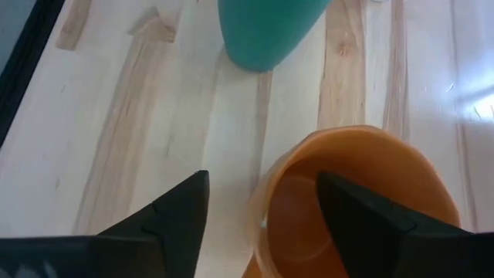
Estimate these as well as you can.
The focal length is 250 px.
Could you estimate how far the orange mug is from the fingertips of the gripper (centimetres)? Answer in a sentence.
The gap is 5.1 centimetres.

